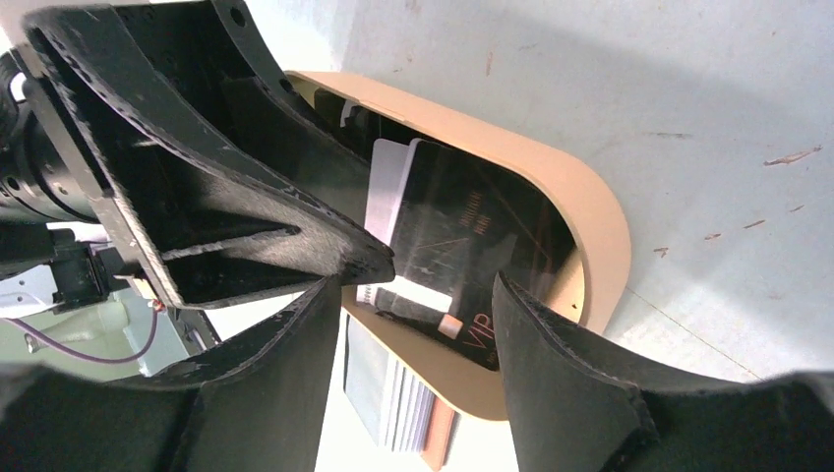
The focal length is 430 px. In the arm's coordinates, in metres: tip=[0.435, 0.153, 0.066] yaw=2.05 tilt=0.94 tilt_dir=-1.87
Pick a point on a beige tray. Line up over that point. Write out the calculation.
Beige tray: at (586, 292)
Spot straight below the gripper: (465, 264)
Gap right in the image ≈ 0.054 m
Gap up in the image ≈ 0.009 m (as if seen from straight overhead; perspective puts the point's pixel below the landing spot)
Image right, in the arm's axes = (cos(yaw), sin(yaw)) = (cos(2.05), sin(2.05)) = (-0.461, 0.887)
Image up, in the arm's axes = (-sin(yaw), cos(yaw)) = (-0.887, -0.461)
Move = gap right * image right + gap up * image up = 0.054 * (-0.461, 0.887) + 0.009 * (-0.887, -0.461) = (-0.033, 0.044) m
Target = tip + move = (0.435, 0.153) + (-0.033, 0.044) = (0.402, 0.197) m
Distance to move = sqrt((-0.033)^2 + 0.044^2) = 0.055 m
Lined up before moving (within 0.02 m)? 0.055 >= 0.02, so no
